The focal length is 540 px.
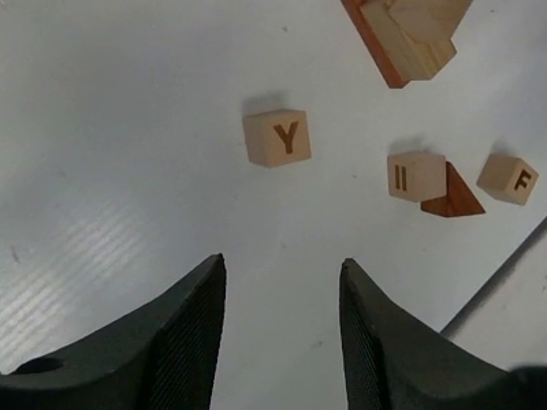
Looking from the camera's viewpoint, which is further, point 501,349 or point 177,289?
point 501,349

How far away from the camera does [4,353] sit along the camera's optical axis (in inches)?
11.89

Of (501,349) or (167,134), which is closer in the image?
(167,134)

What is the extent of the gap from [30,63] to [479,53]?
31.9 cm

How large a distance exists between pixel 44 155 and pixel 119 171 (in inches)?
1.58

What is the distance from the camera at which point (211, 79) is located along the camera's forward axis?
32.4cm

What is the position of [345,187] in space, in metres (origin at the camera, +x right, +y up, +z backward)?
(0.051, 0.012, -0.380)

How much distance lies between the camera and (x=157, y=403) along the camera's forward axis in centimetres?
8.1

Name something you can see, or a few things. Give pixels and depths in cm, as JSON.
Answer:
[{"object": "striped cube", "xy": [416, 175], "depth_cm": 37.1}, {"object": "reddish-brown wedge", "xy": [456, 200], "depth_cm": 39.0}, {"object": "reddish-brown bar", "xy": [353, 7], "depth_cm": 34.5}]

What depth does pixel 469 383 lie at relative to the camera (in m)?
0.065

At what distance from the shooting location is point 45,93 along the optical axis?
0.287 meters

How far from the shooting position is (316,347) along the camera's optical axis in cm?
39.5

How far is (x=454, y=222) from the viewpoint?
433 mm

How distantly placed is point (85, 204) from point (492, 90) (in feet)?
1.054

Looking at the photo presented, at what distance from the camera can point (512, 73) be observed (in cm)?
43.1

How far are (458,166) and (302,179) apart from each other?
5.62 inches

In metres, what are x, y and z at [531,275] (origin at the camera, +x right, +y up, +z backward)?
(0.238, -0.065, -0.482)

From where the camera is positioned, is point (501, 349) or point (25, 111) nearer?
point (25, 111)
